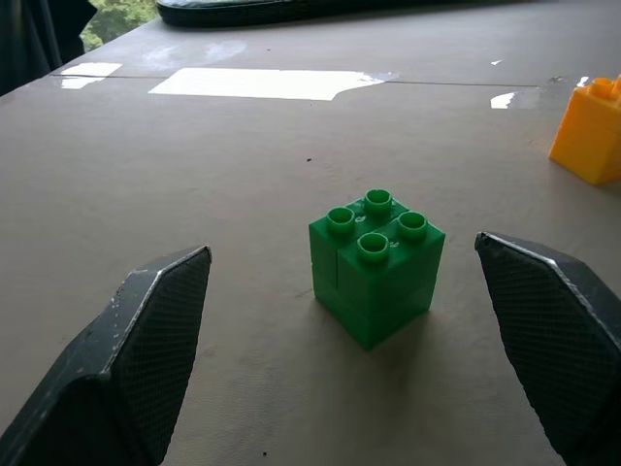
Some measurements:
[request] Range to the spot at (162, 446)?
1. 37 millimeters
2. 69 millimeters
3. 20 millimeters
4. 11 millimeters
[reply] 2
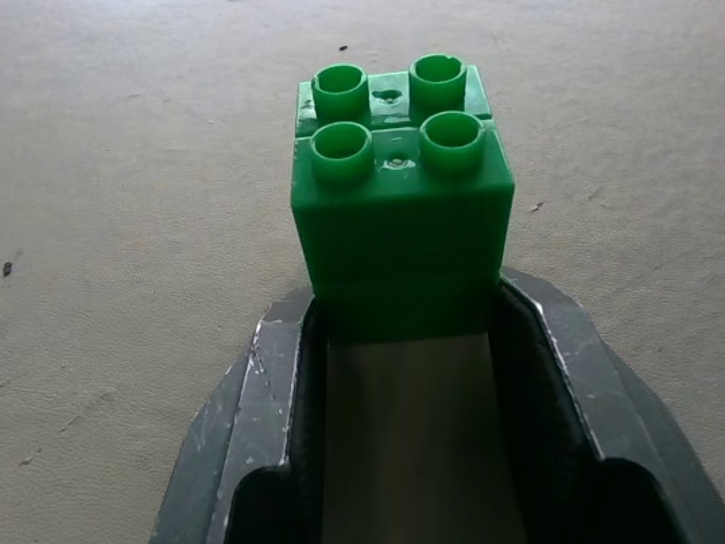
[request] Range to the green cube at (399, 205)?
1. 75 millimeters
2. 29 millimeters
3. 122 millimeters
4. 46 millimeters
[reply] 1
